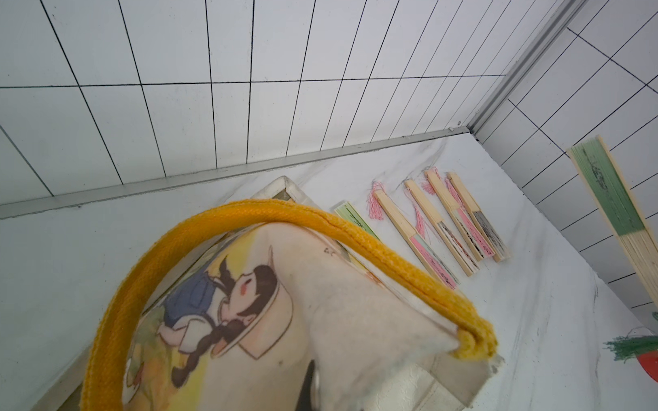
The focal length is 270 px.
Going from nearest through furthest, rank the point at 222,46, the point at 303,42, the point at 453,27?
the point at 222,46 → the point at 303,42 → the point at 453,27

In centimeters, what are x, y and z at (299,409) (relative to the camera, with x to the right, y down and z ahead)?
(-0.7, 4.8, 6.5)

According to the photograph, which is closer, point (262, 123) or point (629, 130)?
point (262, 123)

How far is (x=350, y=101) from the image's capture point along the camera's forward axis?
0.504 m

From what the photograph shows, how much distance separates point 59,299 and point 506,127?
3.145ft

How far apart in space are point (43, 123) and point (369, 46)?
16.71 inches

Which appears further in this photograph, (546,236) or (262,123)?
(546,236)

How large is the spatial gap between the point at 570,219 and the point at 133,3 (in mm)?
910

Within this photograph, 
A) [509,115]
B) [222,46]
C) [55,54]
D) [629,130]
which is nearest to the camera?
[55,54]

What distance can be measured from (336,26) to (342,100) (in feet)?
0.398

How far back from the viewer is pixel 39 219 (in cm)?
32.6

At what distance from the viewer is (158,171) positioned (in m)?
0.406

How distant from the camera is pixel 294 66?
39.9 cm

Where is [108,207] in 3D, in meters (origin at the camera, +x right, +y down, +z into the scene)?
(-0.294, 0.003, 0.359)

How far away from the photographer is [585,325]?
49.4 cm

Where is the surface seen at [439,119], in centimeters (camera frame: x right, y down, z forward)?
(28.2, -20.4, 71.4)

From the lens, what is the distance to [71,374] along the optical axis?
25.5cm

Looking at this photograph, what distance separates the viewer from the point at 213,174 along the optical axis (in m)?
0.439

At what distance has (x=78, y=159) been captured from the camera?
338 millimetres

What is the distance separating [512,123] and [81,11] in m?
0.872

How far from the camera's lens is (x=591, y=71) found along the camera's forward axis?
60.5 centimetres

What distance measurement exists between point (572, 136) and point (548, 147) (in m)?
0.050

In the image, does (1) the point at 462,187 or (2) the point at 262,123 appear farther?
(1) the point at 462,187
